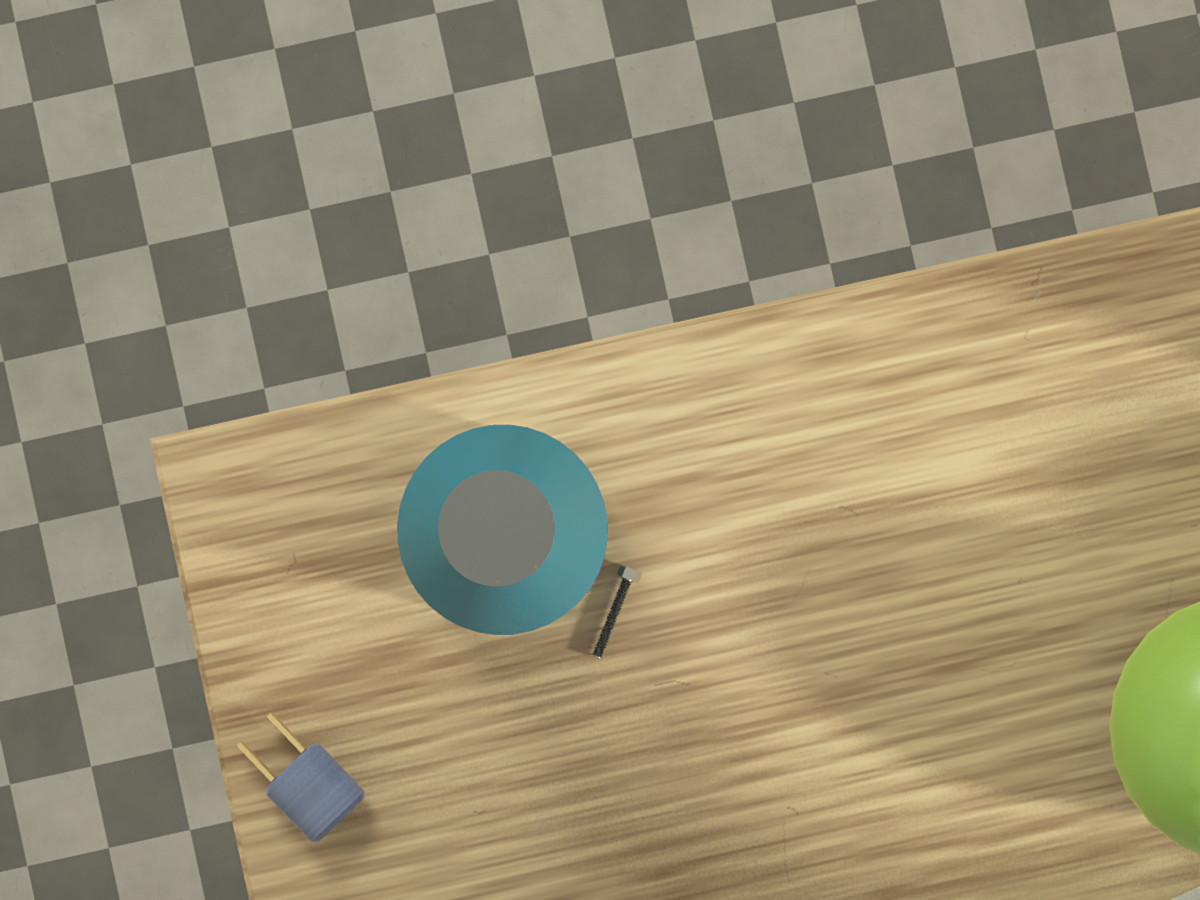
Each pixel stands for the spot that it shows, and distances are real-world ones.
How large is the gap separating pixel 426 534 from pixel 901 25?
3.527 feet

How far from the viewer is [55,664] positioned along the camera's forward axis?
6.058ft

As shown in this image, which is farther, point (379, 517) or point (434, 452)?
point (379, 517)

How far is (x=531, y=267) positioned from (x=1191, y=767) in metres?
0.996

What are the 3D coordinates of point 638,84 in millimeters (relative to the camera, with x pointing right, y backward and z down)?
(23, -1857, -216)

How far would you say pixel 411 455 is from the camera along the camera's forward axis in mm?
971

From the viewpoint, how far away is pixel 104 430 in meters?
1.851

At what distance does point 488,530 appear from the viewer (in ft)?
2.665

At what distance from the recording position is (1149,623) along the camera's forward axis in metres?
0.969

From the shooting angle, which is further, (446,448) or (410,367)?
(410,367)

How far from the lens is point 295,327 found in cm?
185.3

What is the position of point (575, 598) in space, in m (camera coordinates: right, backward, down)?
(-0.007, -0.857, 0.041)

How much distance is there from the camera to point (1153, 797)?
0.914m

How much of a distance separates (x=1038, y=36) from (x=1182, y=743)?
101.6 centimetres

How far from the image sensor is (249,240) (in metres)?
1.854

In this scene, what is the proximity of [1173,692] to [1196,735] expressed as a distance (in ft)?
0.047

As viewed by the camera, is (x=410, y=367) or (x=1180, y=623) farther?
(x=410, y=367)
